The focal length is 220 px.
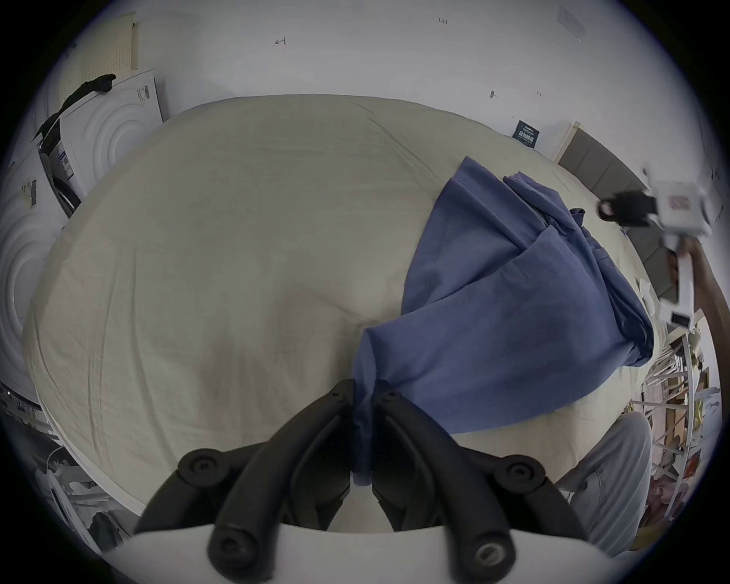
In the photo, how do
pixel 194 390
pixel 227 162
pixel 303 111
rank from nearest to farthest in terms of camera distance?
pixel 194 390 < pixel 227 162 < pixel 303 111

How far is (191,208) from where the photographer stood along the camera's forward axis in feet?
0.580

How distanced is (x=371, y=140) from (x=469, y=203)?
20.1 centimetres

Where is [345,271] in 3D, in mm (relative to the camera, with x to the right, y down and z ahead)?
(-15, -16, 159)

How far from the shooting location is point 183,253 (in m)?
0.148

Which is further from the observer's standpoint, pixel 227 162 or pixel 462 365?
pixel 227 162

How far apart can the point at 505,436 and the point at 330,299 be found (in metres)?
0.164

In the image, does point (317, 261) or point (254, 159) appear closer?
point (317, 261)

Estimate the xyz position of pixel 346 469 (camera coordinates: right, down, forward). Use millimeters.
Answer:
(-9, 83, 79)

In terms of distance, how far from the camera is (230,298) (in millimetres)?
135

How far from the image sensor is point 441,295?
0.498 feet

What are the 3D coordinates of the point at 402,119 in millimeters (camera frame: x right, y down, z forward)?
(91, -434, 420)

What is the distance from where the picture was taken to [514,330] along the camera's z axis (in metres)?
0.146

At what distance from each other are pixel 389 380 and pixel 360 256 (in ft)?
0.312

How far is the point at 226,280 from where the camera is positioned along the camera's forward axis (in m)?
0.142

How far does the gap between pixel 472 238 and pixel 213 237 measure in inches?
9.69

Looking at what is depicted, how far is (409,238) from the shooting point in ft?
0.607

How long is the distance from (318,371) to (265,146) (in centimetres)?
32.4

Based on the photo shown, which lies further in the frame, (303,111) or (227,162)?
(303,111)

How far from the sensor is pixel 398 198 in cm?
21.4

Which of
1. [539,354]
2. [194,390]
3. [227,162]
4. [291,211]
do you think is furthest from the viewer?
[227,162]

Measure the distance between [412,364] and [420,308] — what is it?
37mm

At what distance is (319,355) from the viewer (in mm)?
127
